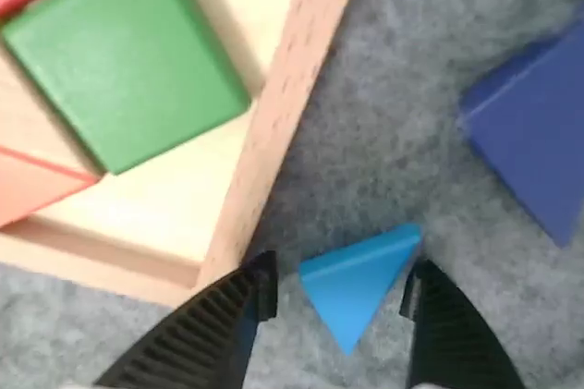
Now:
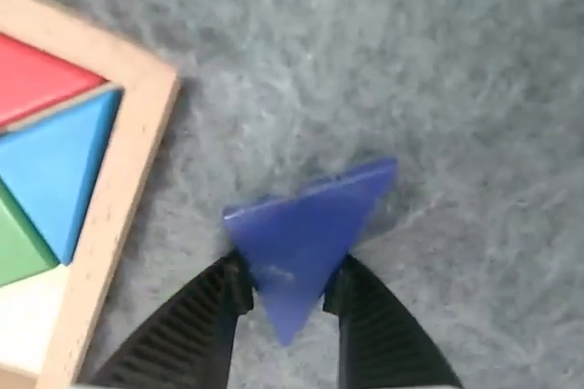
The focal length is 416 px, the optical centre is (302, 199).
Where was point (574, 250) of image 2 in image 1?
out of view
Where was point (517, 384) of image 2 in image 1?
out of view
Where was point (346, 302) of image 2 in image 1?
on the gripper
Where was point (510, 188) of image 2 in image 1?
out of view
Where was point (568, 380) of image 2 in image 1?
out of view
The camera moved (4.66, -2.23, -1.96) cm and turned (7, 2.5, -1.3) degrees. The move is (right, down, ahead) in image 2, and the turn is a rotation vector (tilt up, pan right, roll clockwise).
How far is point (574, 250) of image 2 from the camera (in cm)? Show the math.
In image 1: out of view, so can't triangulate
Depth by eye ≈ 12.0 cm
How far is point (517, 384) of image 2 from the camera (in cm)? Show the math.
In image 1: out of view, so can't triangulate
Depth by eye ≈ 13.8 cm
